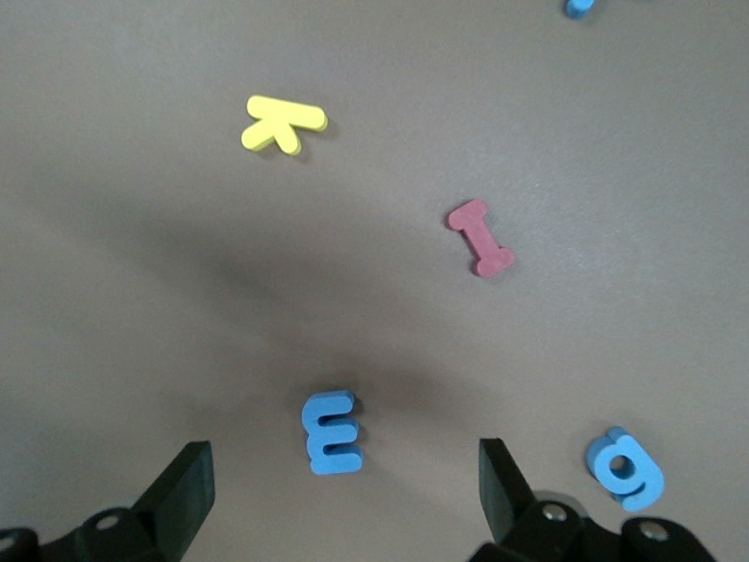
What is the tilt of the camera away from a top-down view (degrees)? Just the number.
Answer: 8
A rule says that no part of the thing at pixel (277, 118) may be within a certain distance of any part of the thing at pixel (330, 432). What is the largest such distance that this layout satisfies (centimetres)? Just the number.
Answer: 10.3
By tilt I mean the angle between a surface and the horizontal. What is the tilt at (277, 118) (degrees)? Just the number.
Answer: 3
